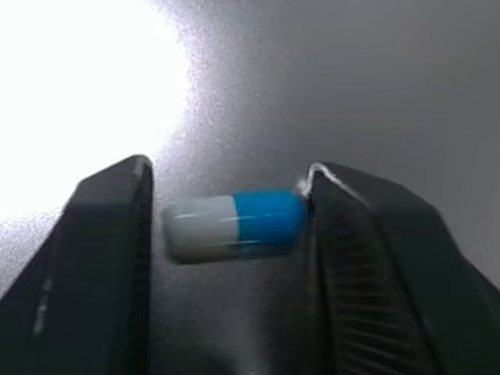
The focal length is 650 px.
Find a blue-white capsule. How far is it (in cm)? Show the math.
Position in the image: (224, 226)
Endpoints: (167, 235), (305, 213)
Apparent size = √((305 − 167)² + (235 − 213)²) = 140 px
Actual size ≈ 2.2 cm
Distance from the camera = focal length × actual size ÷ apparent size = 650 × 2.2 ÷ 140 = 10.2 cm
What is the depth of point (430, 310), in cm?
6.4
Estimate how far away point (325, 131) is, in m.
0.109
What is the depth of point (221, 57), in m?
0.112
